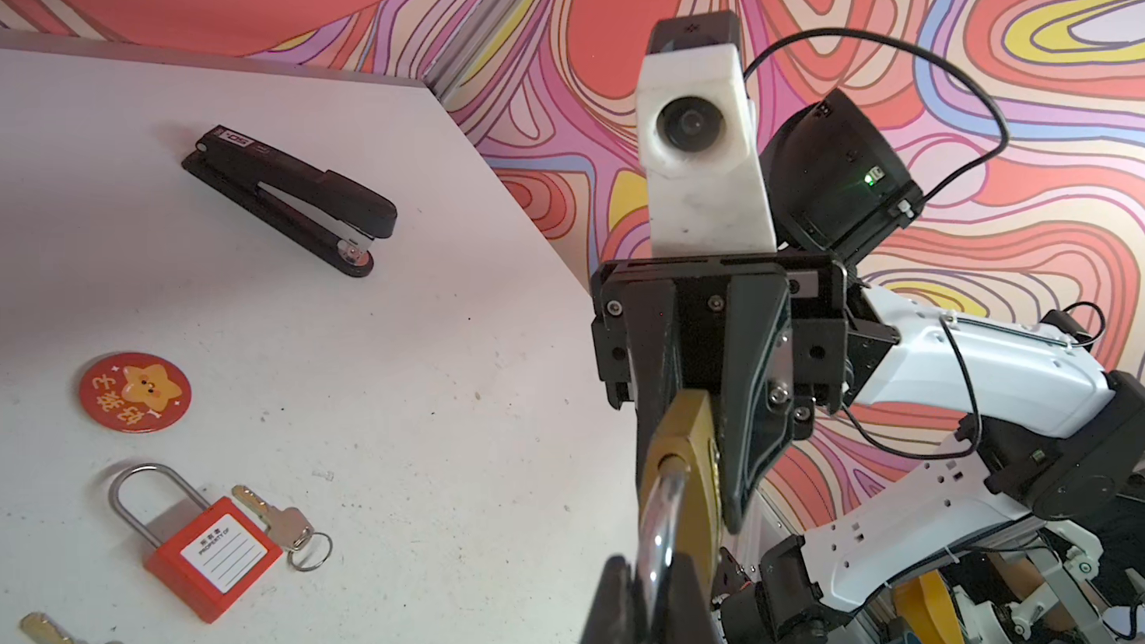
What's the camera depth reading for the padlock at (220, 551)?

Measured from the camera, the padlock at (220, 551) is 282 mm away.

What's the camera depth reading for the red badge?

Measured from the camera, the red badge is 305 mm away.

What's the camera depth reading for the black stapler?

Measured from the camera, the black stapler is 441 mm away.

